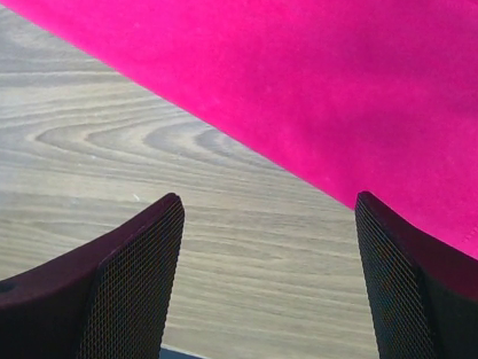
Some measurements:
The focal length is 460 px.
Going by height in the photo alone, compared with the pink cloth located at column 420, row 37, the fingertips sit lower.
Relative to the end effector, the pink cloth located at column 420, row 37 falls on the right.
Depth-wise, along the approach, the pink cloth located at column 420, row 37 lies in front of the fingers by 2.6 inches.
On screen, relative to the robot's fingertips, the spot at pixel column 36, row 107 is higher.
